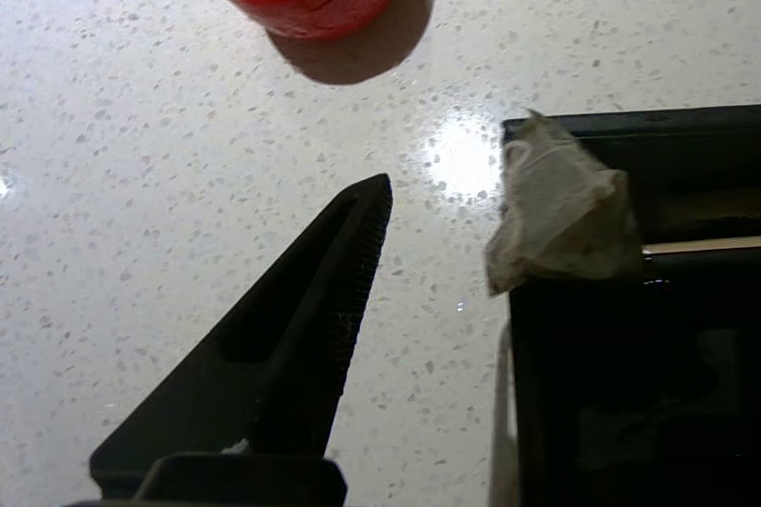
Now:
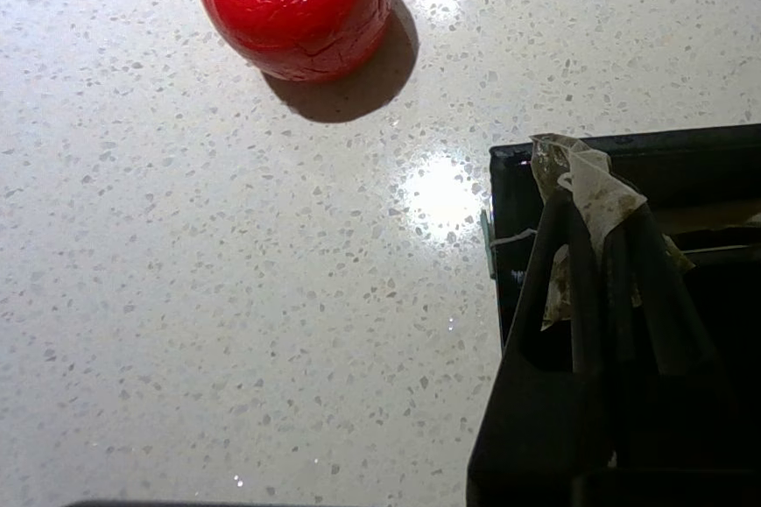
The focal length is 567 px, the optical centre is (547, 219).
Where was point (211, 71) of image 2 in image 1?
[211, 25]
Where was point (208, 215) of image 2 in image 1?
[207, 181]
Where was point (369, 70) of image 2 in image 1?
[379, 27]
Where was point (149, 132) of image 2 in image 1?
[146, 90]
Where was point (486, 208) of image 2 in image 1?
[500, 184]
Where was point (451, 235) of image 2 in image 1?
[463, 210]
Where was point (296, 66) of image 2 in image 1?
[296, 21]
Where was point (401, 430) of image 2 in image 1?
[404, 416]
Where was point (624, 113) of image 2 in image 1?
[657, 82]
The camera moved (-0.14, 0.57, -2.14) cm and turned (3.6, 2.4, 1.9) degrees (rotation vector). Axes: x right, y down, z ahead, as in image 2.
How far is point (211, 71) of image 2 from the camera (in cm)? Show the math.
In image 1: (211, 25)
Lens distortion: small
Corrected for the turn = (211, 25) rotated by (-3.6, -2.4, -1.9) degrees = (179, 71)
Parallax in x = 179 − 211 = -32 px
Pixels from centre = 179 − 547 = -368 px
Depth = (focal length × move right − pixels from centre × move ahead) ÷ parallax = (567 × (-0.14) − (-368) × (-2.14)) ÷ (-32) = (-79.38 − 787.52) ÷ (-32) = -866.9 ÷ (-32) = 27.1 cm
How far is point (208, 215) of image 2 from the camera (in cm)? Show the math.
In image 1: (207, 181)
Lens distortion: small
Corrected for the turn = (207, 181) rotated by (-3.6, -2.4, -1.9) degrees = (174, 228)
Parallax in x = 174 − 208 = -34 px
Pixels from centre = 174 − 547 = -373 px
Depth = (focal length × move right − pixels from centre × move ahead) ÷ parallax = (567 × (-0.14) − (-373) × (-2.14)) ÷ (-34) = (-79.38 − 798.22) ÷ (-34) = -877.6 ÷ (-34) = 25.8 cm
